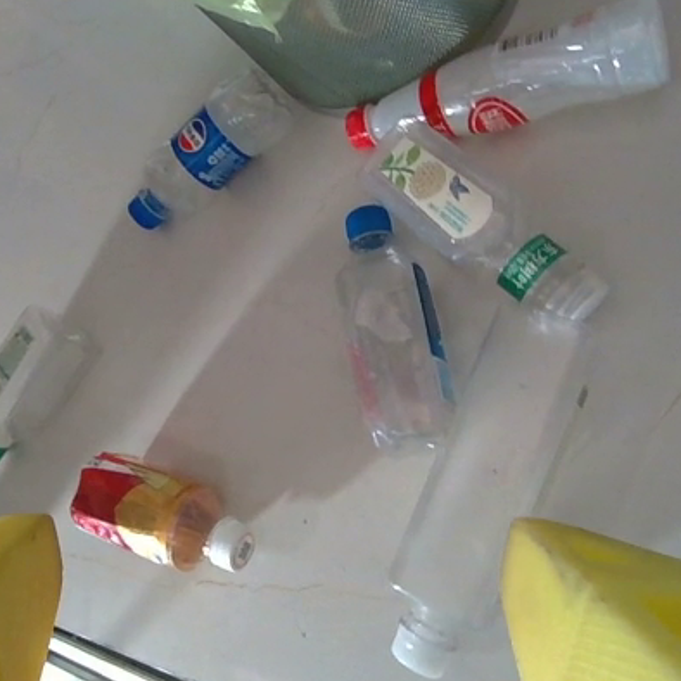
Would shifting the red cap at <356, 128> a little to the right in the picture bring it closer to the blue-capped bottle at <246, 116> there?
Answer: no
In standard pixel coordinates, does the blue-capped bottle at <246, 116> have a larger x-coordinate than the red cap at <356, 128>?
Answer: no
